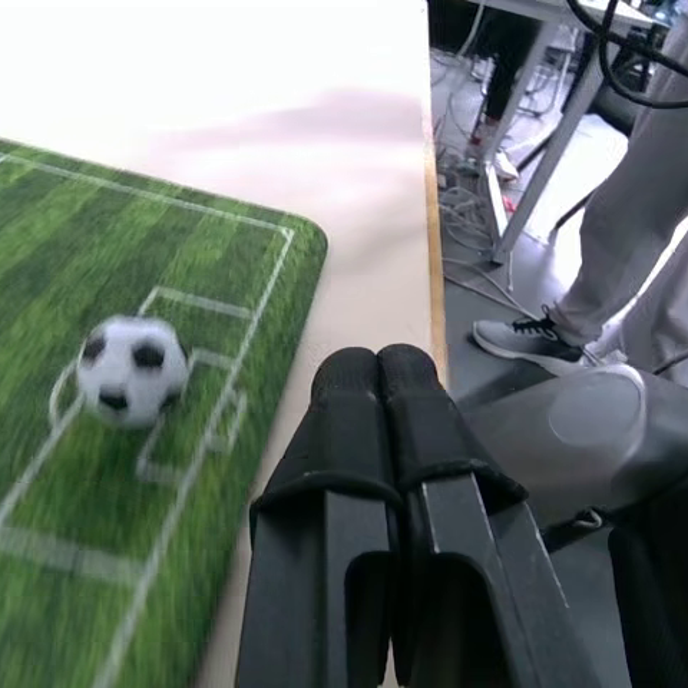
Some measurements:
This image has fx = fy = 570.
Tell me the distance from the viewpoint to the ball. (Unit: millimetres) Number only.

121

is the ball thinner than 55 mm across
Reply YES or NO.

YES

